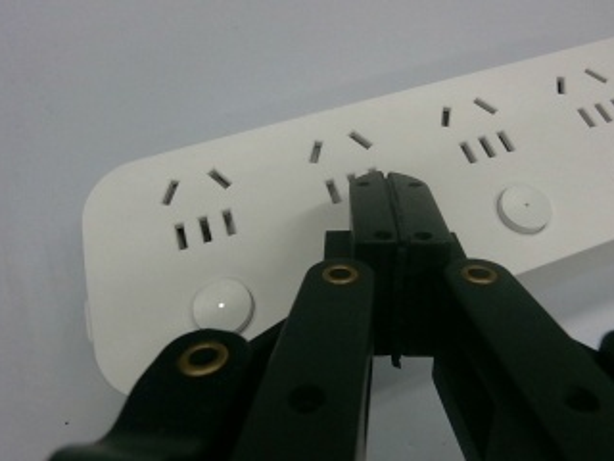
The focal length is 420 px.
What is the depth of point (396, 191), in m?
0.098
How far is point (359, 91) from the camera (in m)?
0.178
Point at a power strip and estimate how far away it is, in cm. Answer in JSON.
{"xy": [570, 146], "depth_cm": 12.6}
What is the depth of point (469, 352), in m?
0.066
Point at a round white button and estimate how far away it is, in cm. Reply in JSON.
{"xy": [524, 206], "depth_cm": 11.5}
